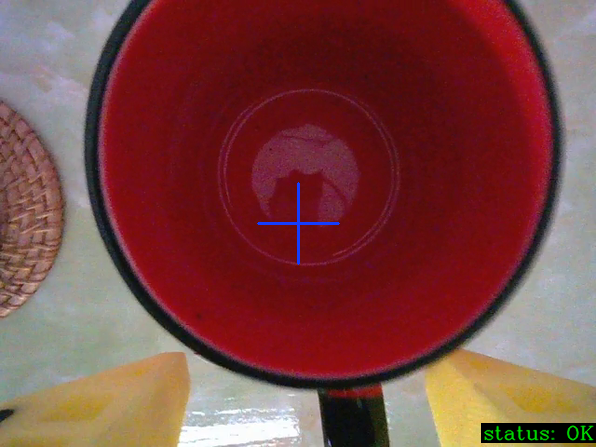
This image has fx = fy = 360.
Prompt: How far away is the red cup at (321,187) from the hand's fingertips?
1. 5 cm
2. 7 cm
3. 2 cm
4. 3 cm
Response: 2

